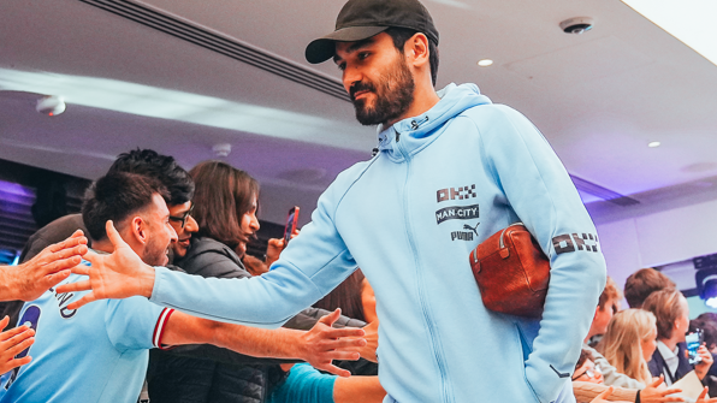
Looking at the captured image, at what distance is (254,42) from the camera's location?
6.00 m

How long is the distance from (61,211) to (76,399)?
5.96m

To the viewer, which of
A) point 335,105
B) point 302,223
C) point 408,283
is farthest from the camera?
point 302,223

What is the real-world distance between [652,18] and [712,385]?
2193 mm

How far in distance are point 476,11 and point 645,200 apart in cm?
460

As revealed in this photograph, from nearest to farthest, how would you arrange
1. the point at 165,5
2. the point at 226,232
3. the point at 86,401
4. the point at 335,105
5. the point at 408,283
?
the point at 408,283 → the point at 86,401 → the point at 226,232 → the point at 165,5 → the point at 335,105

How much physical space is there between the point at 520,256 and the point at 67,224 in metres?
1.98

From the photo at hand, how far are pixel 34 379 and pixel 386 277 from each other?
954 millimetres

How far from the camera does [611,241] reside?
32.6 feet

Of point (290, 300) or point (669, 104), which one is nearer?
point (290, 300)

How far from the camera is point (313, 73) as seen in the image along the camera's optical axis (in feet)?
21.1

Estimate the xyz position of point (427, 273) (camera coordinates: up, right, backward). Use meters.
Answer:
(-0.13, 0.13, -1.87)

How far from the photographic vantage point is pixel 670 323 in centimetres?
542

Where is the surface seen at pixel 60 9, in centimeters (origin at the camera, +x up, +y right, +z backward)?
(102, -158, -550)

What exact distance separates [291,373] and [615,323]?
2.07m

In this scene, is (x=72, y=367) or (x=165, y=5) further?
(x=165, y=5)

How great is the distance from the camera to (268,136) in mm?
7541

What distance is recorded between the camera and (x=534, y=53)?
6.20 m

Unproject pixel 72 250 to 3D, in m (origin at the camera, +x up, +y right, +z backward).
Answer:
(-0.09, -0.51, -1.83)

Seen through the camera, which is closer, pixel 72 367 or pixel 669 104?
pixel 72 367

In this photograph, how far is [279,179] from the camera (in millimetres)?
8648

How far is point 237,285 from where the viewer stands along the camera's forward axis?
2027mm

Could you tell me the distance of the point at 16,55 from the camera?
6039mm
